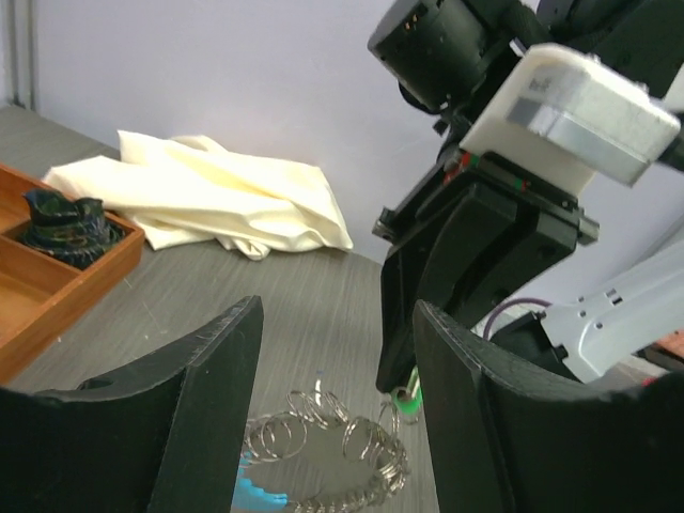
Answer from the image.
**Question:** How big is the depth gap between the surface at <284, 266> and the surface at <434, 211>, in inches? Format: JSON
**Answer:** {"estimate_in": 14.4}

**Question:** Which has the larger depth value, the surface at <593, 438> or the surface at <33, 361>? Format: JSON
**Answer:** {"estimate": "surface at <33, 361>"}

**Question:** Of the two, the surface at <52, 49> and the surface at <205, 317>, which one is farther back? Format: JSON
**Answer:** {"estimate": "surface at <52, 49>"}

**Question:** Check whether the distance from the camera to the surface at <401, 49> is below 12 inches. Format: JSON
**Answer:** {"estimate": true}

